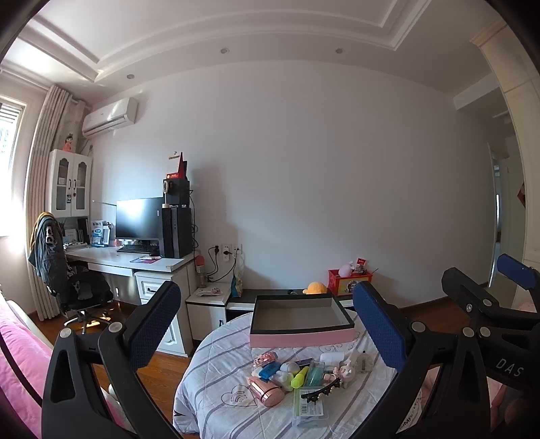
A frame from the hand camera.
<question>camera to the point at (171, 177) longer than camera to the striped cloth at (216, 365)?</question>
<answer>yes</answer>
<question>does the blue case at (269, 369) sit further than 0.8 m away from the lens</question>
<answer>no</answer>
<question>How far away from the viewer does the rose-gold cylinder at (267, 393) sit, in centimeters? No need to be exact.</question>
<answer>28</answer>
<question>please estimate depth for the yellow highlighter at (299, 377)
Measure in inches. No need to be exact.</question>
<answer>12</answer>
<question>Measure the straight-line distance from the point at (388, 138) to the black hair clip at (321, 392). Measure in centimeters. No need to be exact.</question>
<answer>212</answer>
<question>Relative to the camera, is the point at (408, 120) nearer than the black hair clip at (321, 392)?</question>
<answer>no</answer>
